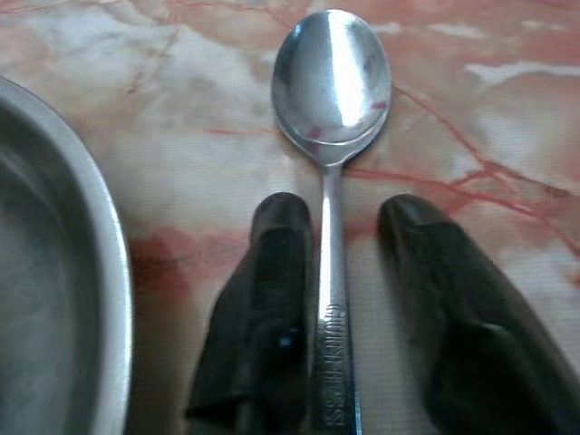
lens-to-spot at pixel (275, 53) distance = 145mm
the spoon located at (333, 101) / the spot at pixel (381, 379) distance = 90mm
the spot at pixel (91, 129) depth from viewpoint = 132mm
camera range to the spoon located at (333, 101) = 128mm
foreground pick, the spot at pixel (217, 162) vs the spot at pixel (400, 259) = the spot at pixel (400, 259)
the spot at pixel (381, 379) vs the spot at pixel (273, 26) nearer camera = the spot at pixel (381, 379)
